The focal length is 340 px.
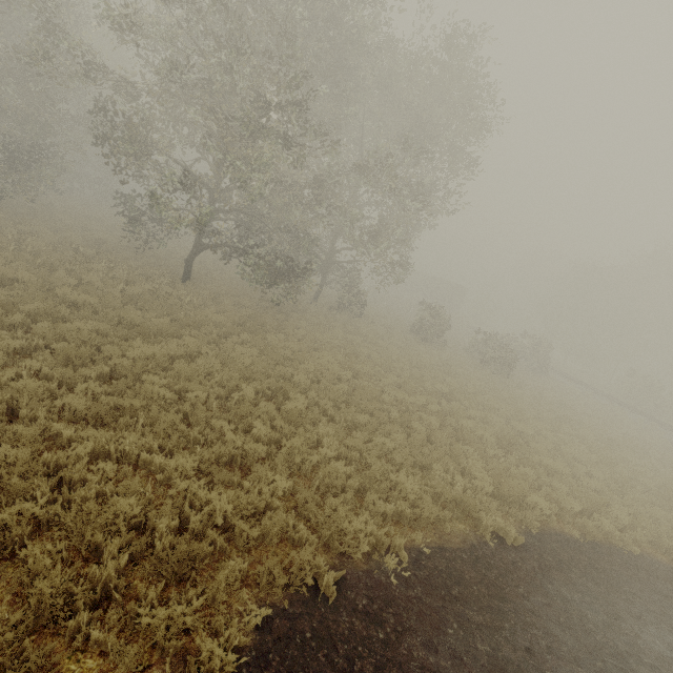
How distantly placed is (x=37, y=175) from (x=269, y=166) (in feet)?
51.0

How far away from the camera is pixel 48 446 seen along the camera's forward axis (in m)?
5.85

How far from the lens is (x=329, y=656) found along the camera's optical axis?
4.35 m

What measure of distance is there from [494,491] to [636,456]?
41.7ft

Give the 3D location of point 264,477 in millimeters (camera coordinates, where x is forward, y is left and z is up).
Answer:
(6344, 1358, -2666)

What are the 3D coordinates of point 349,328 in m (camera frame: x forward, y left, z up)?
(21.27, -0.83, 0.50)

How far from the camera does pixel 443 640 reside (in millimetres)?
5066

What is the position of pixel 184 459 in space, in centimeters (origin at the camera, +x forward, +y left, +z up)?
(593, 268, -216)

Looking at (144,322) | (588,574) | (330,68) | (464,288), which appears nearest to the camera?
(588,574)

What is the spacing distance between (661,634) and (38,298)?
55.6 ft

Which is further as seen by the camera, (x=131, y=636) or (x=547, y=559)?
(x=547, y=559)

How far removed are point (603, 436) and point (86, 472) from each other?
22343 millimetres

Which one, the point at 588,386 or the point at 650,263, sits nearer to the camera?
the point at 588,386

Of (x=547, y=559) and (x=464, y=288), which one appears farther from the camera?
(x=464, y=288)

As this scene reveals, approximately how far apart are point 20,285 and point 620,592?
18.2m

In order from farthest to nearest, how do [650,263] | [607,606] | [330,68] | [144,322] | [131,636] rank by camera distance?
1. [650,263]
2. [330,68]
3. [144,322]
4. [607,606]
5. [131,636]

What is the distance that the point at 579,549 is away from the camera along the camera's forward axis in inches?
330

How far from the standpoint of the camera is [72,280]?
1229 centimetres

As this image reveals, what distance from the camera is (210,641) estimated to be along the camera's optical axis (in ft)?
12.1

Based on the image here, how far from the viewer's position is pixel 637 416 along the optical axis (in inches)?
998

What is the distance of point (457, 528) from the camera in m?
7.52

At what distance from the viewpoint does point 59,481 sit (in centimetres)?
532
